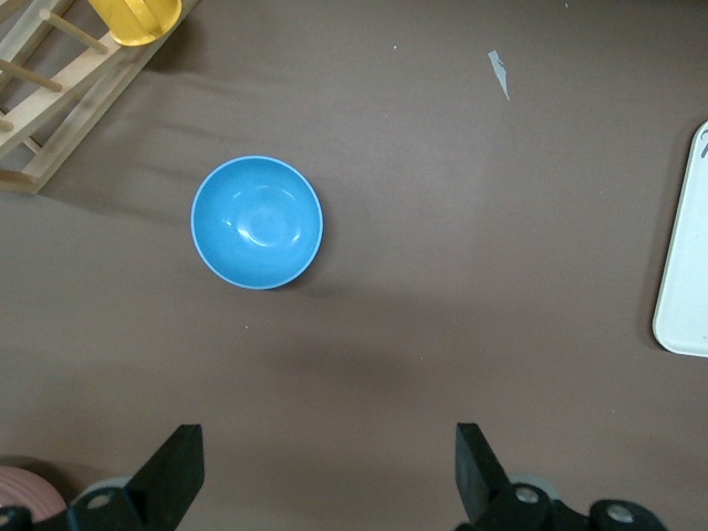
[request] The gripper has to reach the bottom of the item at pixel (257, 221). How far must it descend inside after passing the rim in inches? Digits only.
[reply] 1.5
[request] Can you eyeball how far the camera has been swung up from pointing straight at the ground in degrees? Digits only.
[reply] 6
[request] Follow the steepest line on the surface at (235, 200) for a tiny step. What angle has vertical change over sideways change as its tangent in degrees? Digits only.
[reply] 34
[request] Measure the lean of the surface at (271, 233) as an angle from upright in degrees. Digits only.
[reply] 88
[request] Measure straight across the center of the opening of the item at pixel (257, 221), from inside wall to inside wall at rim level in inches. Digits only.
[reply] 4.8
